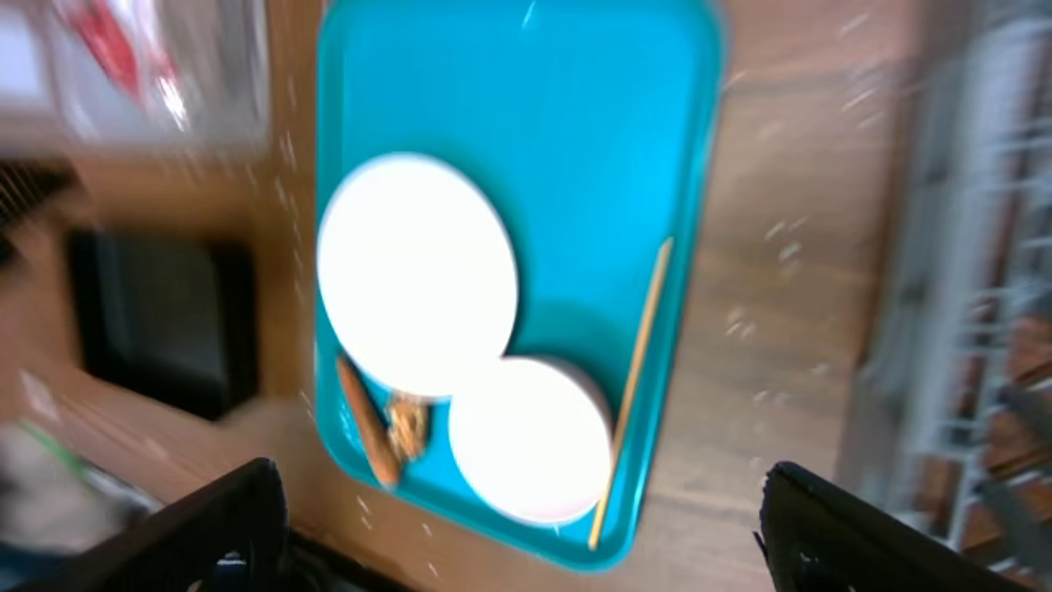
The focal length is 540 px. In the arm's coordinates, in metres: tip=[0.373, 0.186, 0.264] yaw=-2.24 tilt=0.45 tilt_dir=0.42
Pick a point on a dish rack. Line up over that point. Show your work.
Dish rack: at (941, 380)
Going straight down, the gripper lands at: (691, 261)
Error right in the image ≈ 0.108 m
Error up in the image ≈ -0.023 m
Image right, in the arm's axes = (cos(yaw), sin(yaw)) = (cos(-2.24), sin(-2.24)) = (-0.620, -0.784)
Image up, in the arm's axes = (-sin(yaw), cos(yaw)) = (0.784, -0.620)
Move = error right × image right + error up × image up = 0.108 × (-0.620, -0.784) + (-0.023) × (0.784, -0.620) = (-0.085, -0.070) m
Target = tip + move = (0.373, 0.186) + (-0.085, -0.070) = (0.288, 0.116) m
Distance to move = √((-0.085)² + (-0.070)²) = 0.110 m
Already lined up (within 0.02 m)? 0.110 ≥ 0.02, so no
